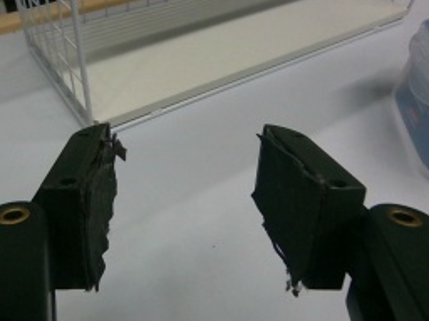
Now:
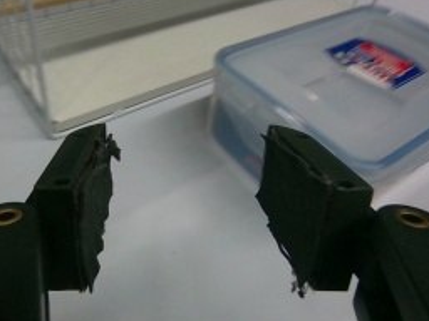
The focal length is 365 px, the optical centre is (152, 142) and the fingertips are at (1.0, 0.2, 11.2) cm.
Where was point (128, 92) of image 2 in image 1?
[164, 93]
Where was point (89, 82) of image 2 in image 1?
[127, 84]
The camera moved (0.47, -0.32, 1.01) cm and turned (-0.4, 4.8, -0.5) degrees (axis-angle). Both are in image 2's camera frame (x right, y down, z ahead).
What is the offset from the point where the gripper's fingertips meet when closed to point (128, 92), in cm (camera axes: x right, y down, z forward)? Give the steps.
Same point in image 1: (164, 93)
Lens distortion: small
Corrected for the turn = (164, 93) rotated by (0.4, -4.8, 0.5) degrees = (134, 90)
Disparity in x = 134 - 128 = 6 px, too small to triangulate
Depth ~ 29.3 cm
Right of the camera = (x - centre x) * depth / focal length = (128 - 152) * 29.3 / 365 = -1.9 cm
Down from the camera = (y - centre y) * depth / focal length = (92 - 142) * 29.3 / 365 = -4.0 cm
From the fingertips = (right, down, depth) - fingertips = (-1.9, -4.0, 29.3) - (1.0, 0.2, 11.2) = (-2.9, -4.2, 18.1) cm
Between the fingers? no
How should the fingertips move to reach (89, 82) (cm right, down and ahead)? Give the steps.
Same point in image 1: (127, 84)
Lens distortion: small
Corrected for the turn = (127, 84) rotated by (0.4, -4.8, 0.5) degrees = (97, 80)
Disparity in x = 97 - 89 = 8 px, too small to triangulate
Depth ~ 29.8 cm
Right of the camera = (x - centre x) * depth / focal length = (89 - 152) * 29.8 / 365 = -5.1 cm
Down from the camera = (y - centre y) * depth / focal length = (82 - 142) * 29.8 / 365 = -4.9 cm
From the fingertips = (right, down, depth) - fingertips = (-5.1, -4.9, 29.8) - (1.0, 0.2, 11.2) = (-6.1, -5.1, 18.6) cm
Between the fingers? no
